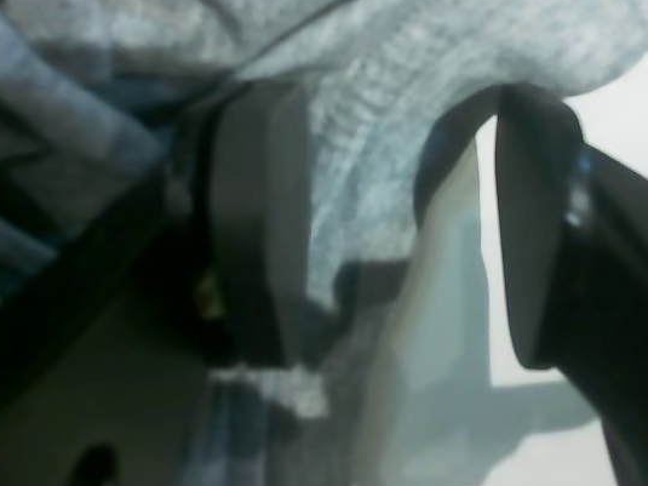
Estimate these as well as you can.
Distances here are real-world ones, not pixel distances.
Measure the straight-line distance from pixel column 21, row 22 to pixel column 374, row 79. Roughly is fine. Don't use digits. five centimetres
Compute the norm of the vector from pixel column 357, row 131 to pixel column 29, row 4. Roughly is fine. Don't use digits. five centimetres
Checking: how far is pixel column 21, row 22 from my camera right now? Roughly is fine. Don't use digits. ten centimetres
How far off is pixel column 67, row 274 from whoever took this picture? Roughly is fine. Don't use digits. eight centimetres
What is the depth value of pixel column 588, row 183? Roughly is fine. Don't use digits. eight centimetres
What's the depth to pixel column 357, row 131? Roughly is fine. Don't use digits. eleven centimetres
